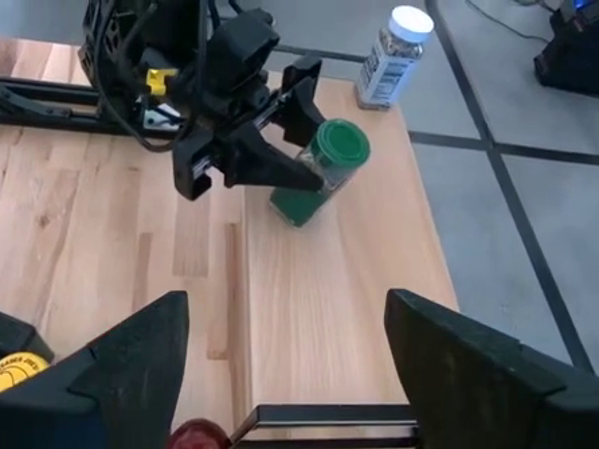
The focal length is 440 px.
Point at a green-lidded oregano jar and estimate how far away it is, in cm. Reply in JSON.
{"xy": [335, 155], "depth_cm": 33.7}
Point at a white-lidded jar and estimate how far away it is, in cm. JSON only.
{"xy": [398, 49], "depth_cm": 46.3}
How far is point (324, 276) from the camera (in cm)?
39.5
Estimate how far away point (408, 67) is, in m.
0.480
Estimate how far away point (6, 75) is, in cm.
64.5
